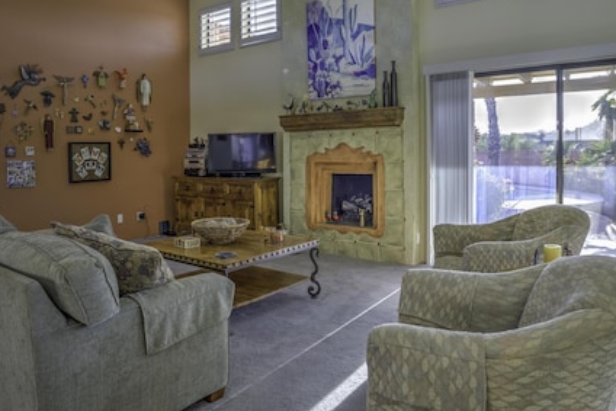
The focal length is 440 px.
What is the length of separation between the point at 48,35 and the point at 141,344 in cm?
512

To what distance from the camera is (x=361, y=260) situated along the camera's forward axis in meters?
5.32

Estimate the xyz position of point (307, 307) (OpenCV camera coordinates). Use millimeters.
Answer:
(-10, 810, 3696)

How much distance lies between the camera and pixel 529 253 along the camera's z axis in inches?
107

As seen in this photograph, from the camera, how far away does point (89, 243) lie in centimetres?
199

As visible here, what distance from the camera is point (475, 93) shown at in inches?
188

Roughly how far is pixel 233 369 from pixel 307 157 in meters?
3.50

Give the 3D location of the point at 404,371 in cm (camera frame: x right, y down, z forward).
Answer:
(29, 49, 140)

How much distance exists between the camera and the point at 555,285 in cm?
158

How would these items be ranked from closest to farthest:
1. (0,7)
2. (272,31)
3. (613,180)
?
(613,180)
(0,7)
(272,31)

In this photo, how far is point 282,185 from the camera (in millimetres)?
6153

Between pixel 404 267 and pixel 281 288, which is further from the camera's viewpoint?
pixel 404 267

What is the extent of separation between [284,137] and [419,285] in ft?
13.5

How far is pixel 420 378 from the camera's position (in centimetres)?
137

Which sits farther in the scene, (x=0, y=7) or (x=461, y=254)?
(x=0, y=7)

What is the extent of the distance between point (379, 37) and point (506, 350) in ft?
14.6

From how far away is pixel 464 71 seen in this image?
15.3 feet

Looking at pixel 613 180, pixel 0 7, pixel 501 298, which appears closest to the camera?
pixel 501 298

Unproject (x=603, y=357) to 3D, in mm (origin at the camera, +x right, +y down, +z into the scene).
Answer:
(792, 404, 1261)

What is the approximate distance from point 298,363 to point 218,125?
4919 millimetres

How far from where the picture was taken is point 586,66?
13.6 feet

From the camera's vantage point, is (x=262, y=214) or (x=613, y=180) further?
(x=262, y=214)

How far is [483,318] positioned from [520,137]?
323cm
